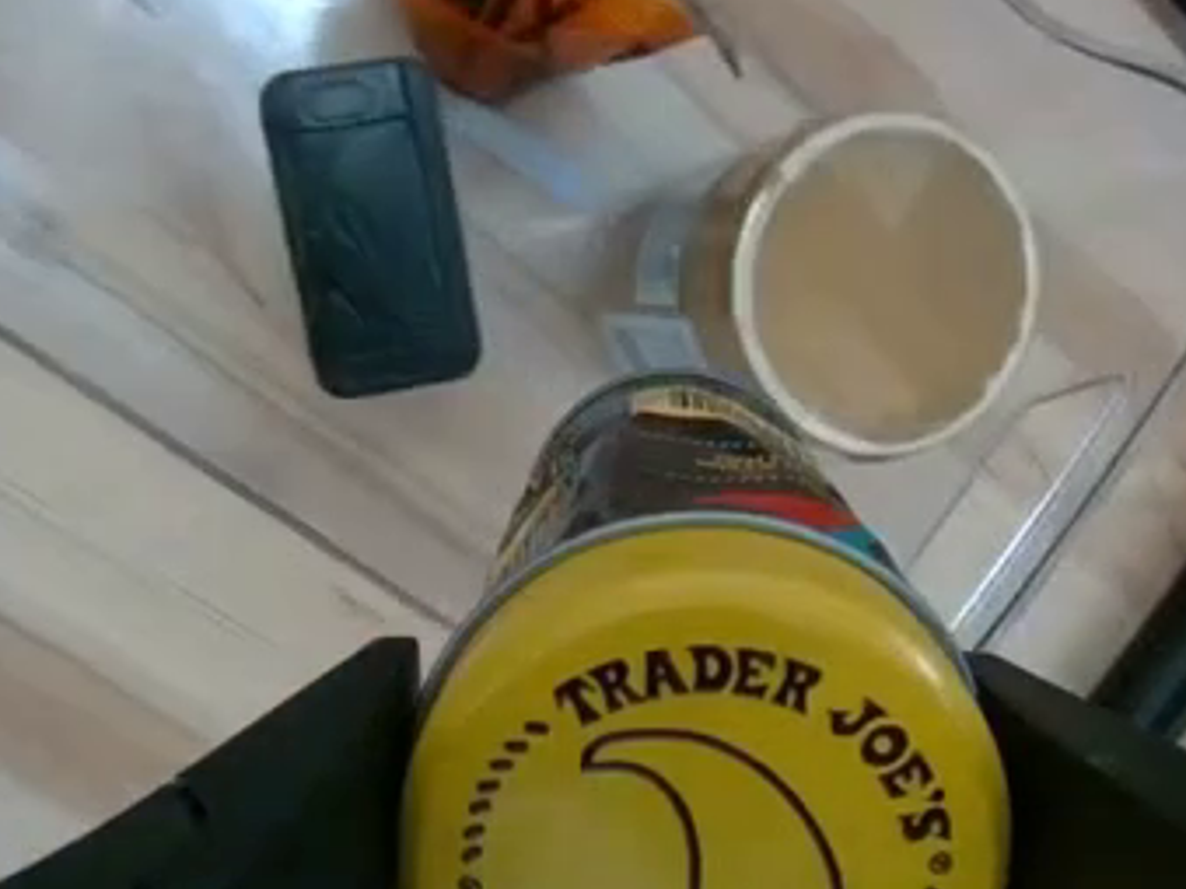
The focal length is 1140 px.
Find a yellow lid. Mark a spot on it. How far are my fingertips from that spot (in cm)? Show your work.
Where the fingertips would meet: pixel (691, 692), depth ≈ 10.9 cm
Yellow lid: pixel (708, 799), depth ≈ 8.3 cm
Ahead = object depth − fingertip depth = 8.3 − 10.9 = -2.6 cm
Right of the fingertips ≈ -0.1 cm
Down from the fingertips ≈ 0.4 cm
Straight-line distance = √(ahead² + right² + down²) = √((-2.6)² + (-0.1)² + 0.4²) = 2.6 cm
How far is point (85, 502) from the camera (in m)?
0.281
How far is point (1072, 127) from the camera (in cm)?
32.3
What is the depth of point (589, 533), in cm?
9.0
